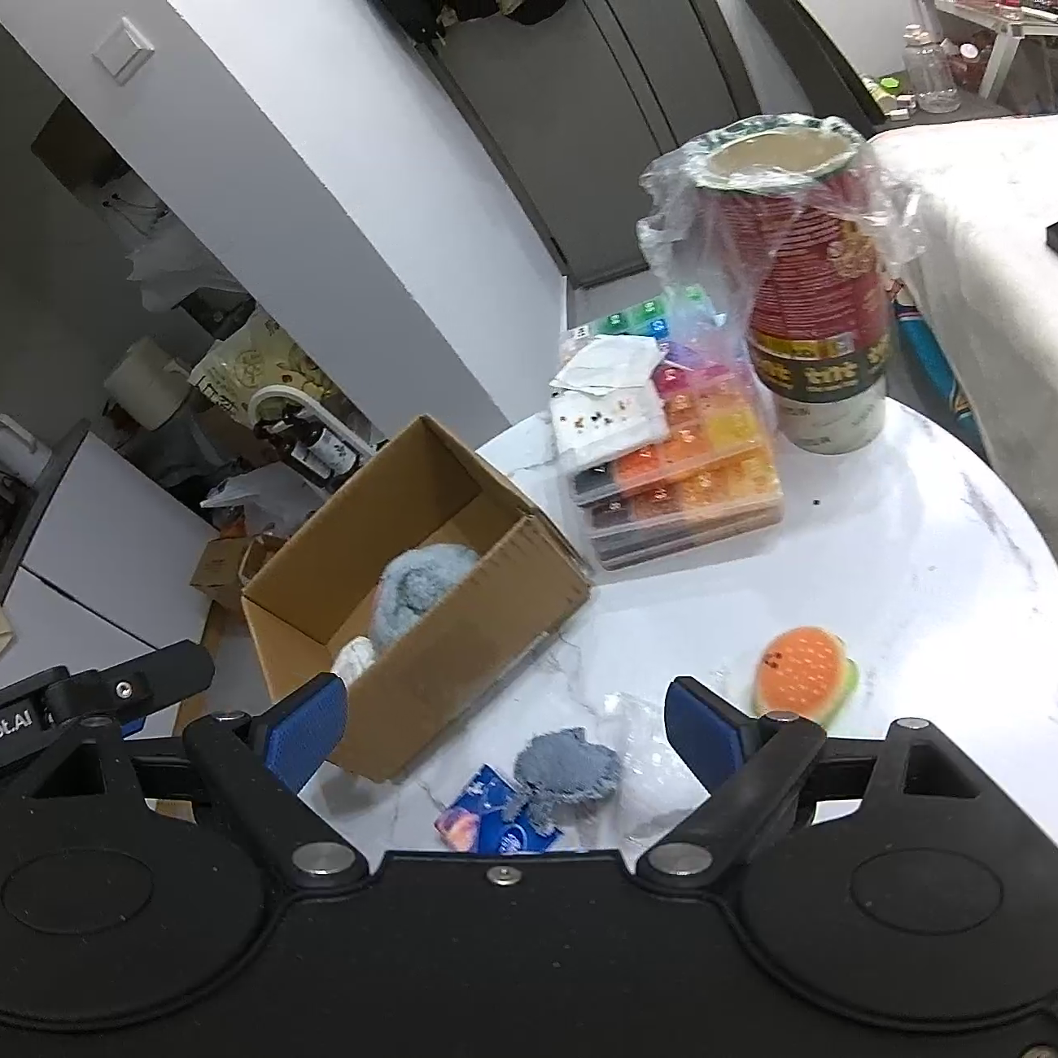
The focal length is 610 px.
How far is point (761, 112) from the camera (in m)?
1.301
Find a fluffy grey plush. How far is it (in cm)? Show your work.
Pixel: (416, 578)
Endpoints: (371, 622), (456, 544)
Size in the image = √((456 − 371)² + (622 − 544)²) = 115 px
Real size ≈ 7.7 cm
Depth = focal length × real size / size in the image = 610 × 7.7 / 115 = 40.8 cm
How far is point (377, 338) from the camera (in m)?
1.024
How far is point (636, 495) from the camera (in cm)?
38.0
